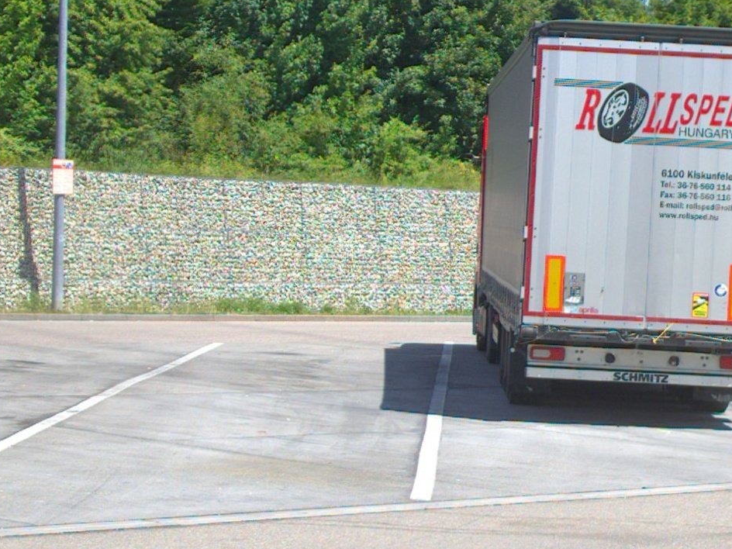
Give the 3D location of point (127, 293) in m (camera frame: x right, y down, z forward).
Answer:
(-4.43, 0.36, 49.68)

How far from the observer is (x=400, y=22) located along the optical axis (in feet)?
192

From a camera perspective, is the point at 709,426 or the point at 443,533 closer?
the point at 443,533

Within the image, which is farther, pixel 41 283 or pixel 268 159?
pixel 268 159

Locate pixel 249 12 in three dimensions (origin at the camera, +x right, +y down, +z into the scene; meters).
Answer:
(-2.46, -5.49, 56.40)

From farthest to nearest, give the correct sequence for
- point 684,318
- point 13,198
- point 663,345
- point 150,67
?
point 150,67, point 13,198, point 663,345, point 684,318

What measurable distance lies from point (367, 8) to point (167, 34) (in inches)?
237

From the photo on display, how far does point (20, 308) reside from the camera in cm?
4665

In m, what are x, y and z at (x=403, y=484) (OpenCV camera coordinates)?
(0.28, 1.57, 20.08)

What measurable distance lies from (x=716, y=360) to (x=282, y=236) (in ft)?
85.9

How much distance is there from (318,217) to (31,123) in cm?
596

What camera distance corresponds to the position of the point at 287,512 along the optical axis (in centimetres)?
1806

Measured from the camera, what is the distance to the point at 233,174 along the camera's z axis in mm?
52070

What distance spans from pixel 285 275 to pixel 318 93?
6.44 m

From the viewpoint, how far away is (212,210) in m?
51.5

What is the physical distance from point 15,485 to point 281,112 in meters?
37.4

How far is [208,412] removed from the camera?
85.8ft

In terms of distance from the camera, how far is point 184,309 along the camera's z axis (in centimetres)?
4892

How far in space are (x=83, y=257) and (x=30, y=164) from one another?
2.06m

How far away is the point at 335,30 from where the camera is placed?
191 ft

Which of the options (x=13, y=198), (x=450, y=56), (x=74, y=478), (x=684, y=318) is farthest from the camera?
(x=450, y=56)

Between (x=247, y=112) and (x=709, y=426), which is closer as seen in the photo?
(x=709, y=426)

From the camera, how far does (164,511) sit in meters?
17.7
